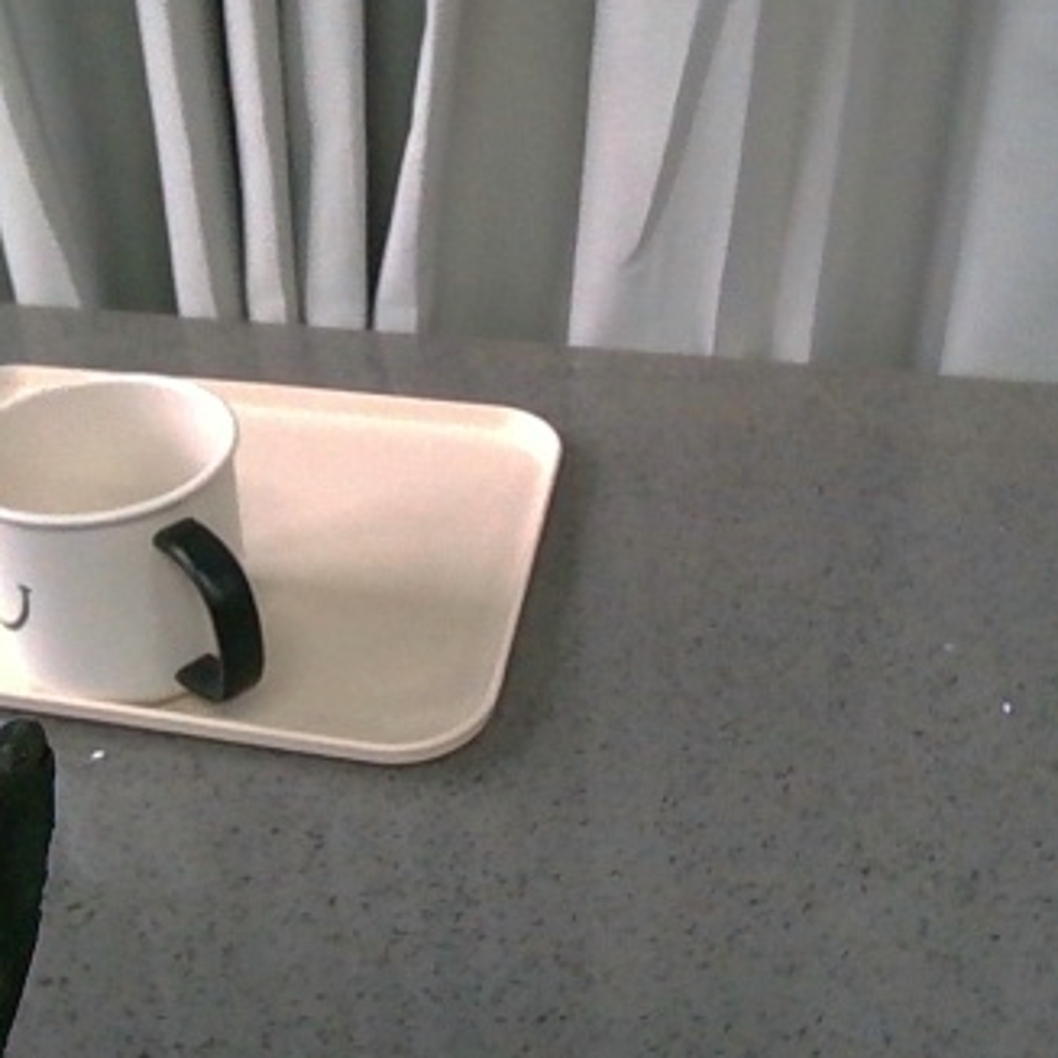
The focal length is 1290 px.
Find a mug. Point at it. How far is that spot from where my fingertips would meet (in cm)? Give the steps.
Where the fingertips would meet: at (584, 764), depth ≈ 10.0 cm
Mug: at (98, 483), depth ≈ 48.3 cm
Ahead = object depth - fingertip depth = 48.3 - 10.0 = 38.3 cm
Right of the fingertips ≈ -15.2 cm
Down from the fingertips ≈ -1.9 cm
Distance = √(ahead² + right² + down²) = √(38.3² + (-15.2)² + (-1.9)²) = 41.2 cm
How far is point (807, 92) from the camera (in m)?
0.586
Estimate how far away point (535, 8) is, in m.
0.610
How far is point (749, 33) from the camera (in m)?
0.554
